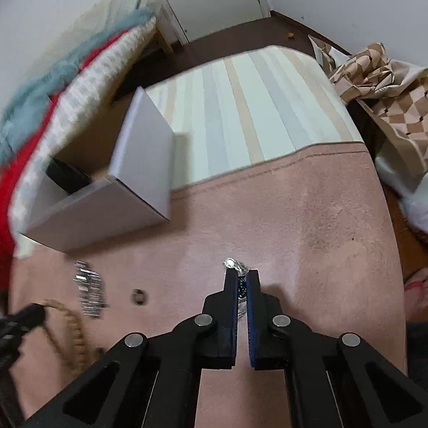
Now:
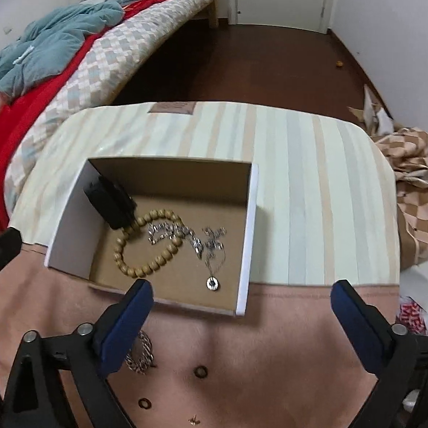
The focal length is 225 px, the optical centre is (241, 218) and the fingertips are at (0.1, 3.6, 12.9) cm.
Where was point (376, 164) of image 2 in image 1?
[289, 61]
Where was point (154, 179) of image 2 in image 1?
[97, 152]
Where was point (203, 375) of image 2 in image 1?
[142, 300]
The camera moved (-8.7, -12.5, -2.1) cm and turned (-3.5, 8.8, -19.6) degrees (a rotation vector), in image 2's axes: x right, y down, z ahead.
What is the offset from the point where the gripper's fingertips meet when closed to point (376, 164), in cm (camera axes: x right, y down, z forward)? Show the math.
Same point in image 1: (289, 61)
Lens distortion: too large to triangulate
Depth by eye ≈ 26.3 cm
Right of the camera ≈ 18.5 cm
Down from the camera ≈ -7.3 cm
From the fingertips = (right, down, depth) − fingertips = (18.5, -7.3, 26.3) − (0.1, 3.6, 12.9) = (18.4, -10.9, 13.4) cm
Between the fingers? no
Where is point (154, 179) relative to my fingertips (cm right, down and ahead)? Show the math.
Same point in image 1: (97, 152)
Lens distortion: too large to triangulate
Depth by eye ≈ 21.7 cm
Right of the camera ≈ -9.0 cm
Down from the camera ≈ -4.0 cm
From the fingertips = (right, down, depth) − fingertips = (-9.0, -4.0, 21.7) − (0.1, 3.6, 12.9) = (-9.1, -7.6, 8.8) cm
Between the fingers? no
